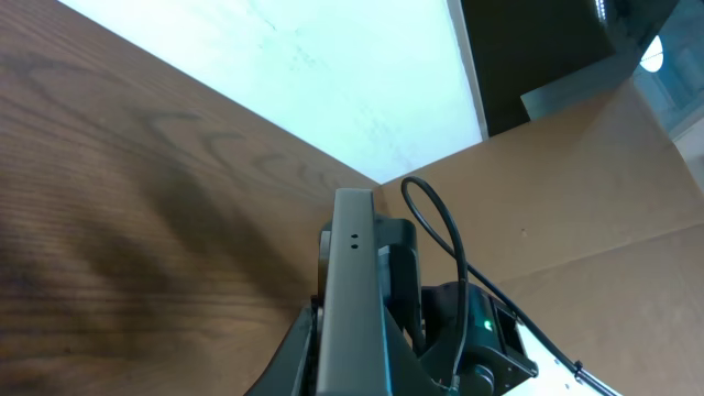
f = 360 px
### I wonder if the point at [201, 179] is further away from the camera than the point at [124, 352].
yep

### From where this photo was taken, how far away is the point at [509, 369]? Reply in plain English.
From the viewpoint of this photo, the point at [509, 369] is 0.238 m away.

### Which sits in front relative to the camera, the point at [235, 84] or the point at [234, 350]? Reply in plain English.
Comparing the point at [235, 84] and the point at [234, 350], the smaller distance from the camera belongs to the point at [234, 350].

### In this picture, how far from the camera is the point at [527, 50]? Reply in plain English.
The distance from the camera to the point at [527, 50] comes out to 0.817 m.

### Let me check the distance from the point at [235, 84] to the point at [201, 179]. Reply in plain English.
The distance of the point at [235, 84] from the point at [201, 179] is about 0.187 m.

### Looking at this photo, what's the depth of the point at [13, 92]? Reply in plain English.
As far as I can tell, the point at [13, 92] is 0.285 m from the camera.

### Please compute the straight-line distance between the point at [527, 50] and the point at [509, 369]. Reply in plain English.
The point at [527, 50] and the point at [509, 369] are 0.793 m apart.

